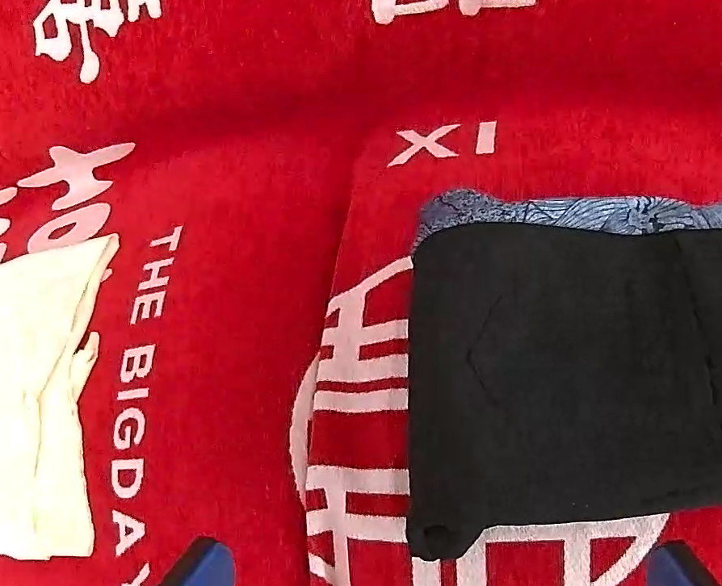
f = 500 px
Looking at pixel (371, 223) and pixel (465, 197), the one further back is pixel (371, 223).
Pixel (224, 255) appears at a camera distance of seventeen inches.
Of pixel (581, 288) and pixel (552, 147), the more remote from the camera is pixel (552, 147).
As far as I can tell, pixel (334, 502) is thirteen inches from the camera.
The distance from the camera to pixel (614, 24) is fourteen inches.
